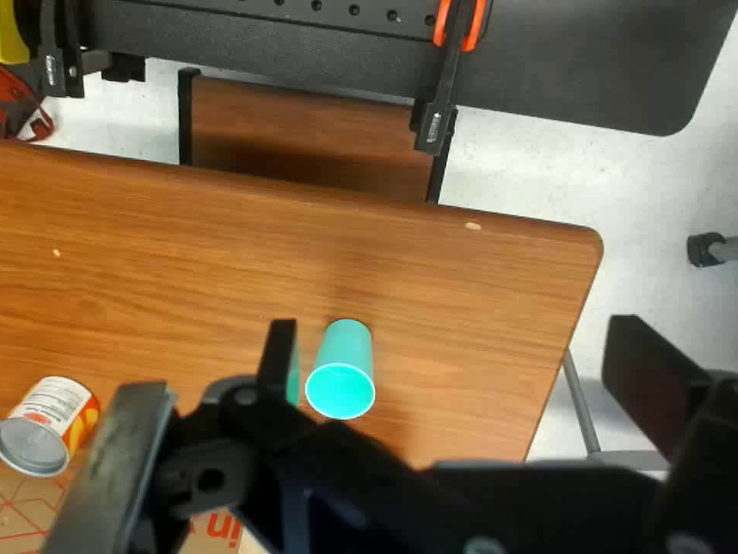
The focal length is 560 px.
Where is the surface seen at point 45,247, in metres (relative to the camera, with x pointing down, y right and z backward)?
(-0.023, -0.254, -0.437)

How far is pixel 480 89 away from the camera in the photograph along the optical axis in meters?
0.391

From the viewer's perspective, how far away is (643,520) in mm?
89

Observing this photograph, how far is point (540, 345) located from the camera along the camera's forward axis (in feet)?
1.456

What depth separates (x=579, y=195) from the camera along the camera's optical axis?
1.159 m

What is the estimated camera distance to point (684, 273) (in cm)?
121.8

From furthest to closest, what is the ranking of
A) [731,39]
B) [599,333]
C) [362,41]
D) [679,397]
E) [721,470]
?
[599,333]
[731,39]
[362,41]
[679,397]
[721,470]

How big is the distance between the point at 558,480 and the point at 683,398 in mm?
52

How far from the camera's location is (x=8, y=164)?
1.341ft

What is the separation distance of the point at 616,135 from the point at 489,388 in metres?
0.820

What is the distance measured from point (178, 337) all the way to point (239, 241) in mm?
107

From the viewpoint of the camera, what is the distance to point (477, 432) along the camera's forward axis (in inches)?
19.18

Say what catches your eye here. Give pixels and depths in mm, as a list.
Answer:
- cup [341,369]: 404 mm

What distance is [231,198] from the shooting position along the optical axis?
1.337 feet

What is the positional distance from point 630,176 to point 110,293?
3.337 feet

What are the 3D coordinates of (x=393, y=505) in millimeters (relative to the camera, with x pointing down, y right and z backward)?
(34, 4, -83)

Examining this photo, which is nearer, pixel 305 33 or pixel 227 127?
pixel 305 33

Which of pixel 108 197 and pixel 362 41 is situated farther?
pixel 108 197
